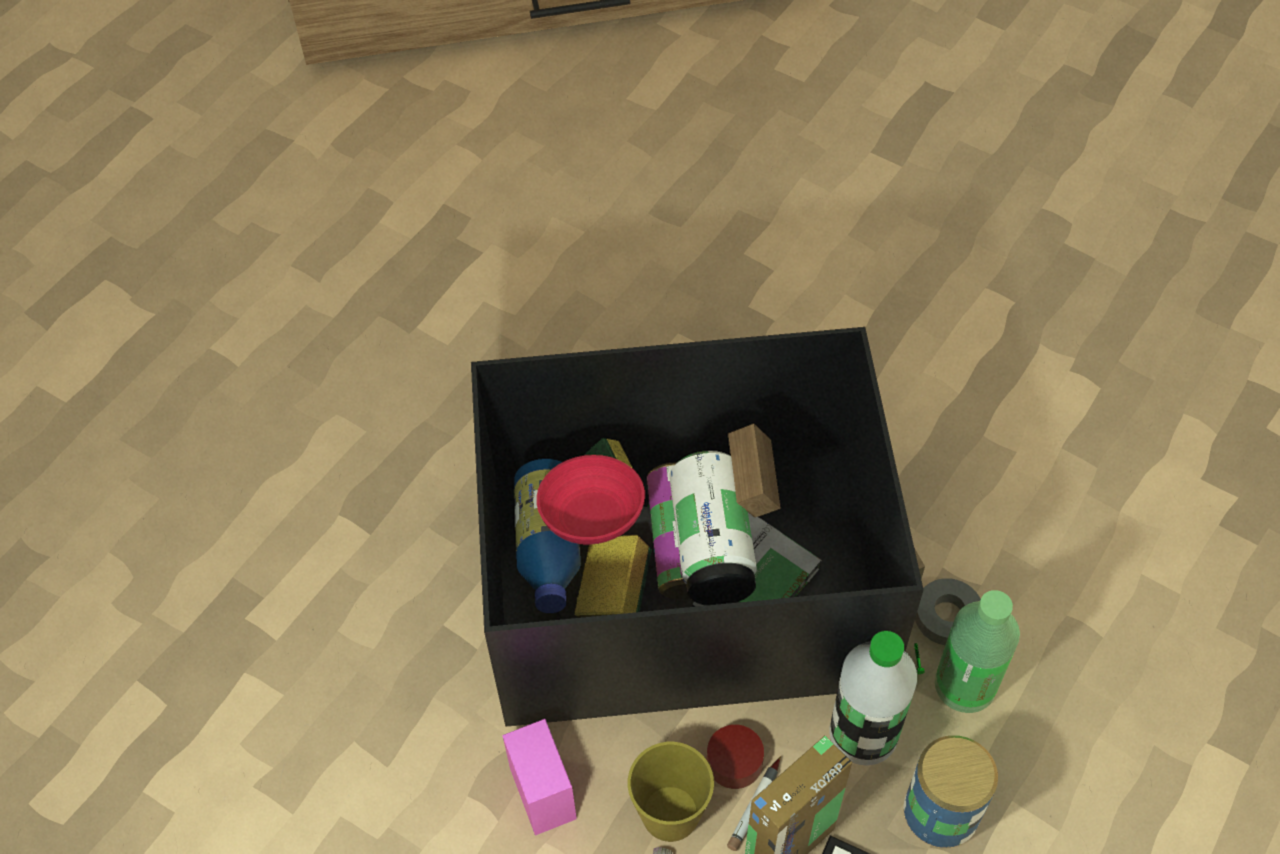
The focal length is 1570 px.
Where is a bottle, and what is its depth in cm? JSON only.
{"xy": [977, 653], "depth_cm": 148.8}
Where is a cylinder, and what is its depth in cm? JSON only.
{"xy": [735, 756], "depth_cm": 154.3}
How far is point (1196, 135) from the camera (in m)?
2.022
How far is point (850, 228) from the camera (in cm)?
194.6
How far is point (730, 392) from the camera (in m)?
1.656
